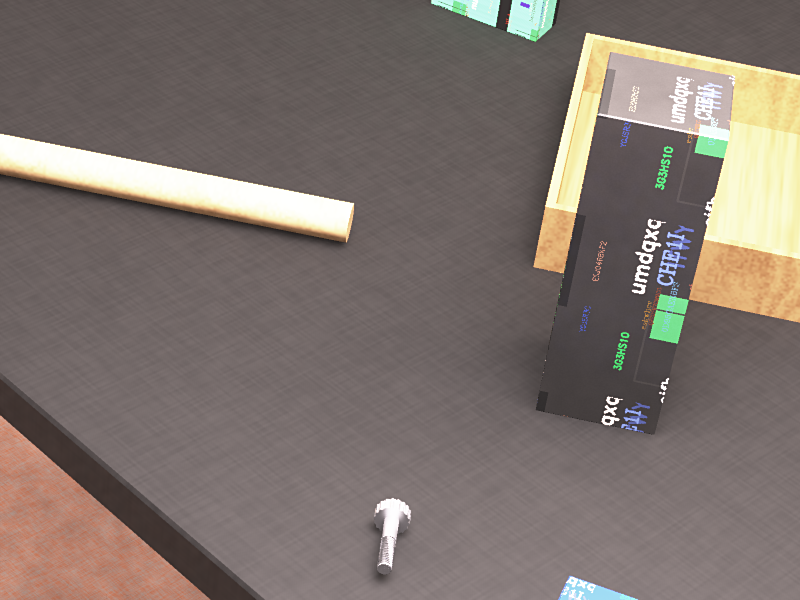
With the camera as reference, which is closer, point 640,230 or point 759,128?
point 640,230

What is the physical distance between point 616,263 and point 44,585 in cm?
127.1

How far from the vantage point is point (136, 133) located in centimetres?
142.1

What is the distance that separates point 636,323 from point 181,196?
316 millimetres

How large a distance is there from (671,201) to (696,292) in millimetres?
211

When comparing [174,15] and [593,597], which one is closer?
[593,597]

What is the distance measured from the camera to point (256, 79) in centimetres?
149.7

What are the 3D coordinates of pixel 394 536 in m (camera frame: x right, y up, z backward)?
(-0.003, -0.123, -1.116)

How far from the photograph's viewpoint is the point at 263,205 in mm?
1335

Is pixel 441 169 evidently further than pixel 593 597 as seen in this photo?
Yes

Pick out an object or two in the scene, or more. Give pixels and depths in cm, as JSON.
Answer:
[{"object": "box", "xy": [636, 241], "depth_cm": 115.9}]

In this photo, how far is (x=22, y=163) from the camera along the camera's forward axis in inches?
52.93

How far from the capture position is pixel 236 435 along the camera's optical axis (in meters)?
1.185

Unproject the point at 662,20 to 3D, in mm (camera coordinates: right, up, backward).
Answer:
(201, 214, -1644)

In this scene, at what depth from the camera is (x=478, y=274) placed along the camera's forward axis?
1339mm

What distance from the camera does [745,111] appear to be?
1521 millimetres

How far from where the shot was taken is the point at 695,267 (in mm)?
1162

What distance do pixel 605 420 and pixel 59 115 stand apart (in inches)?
17.34
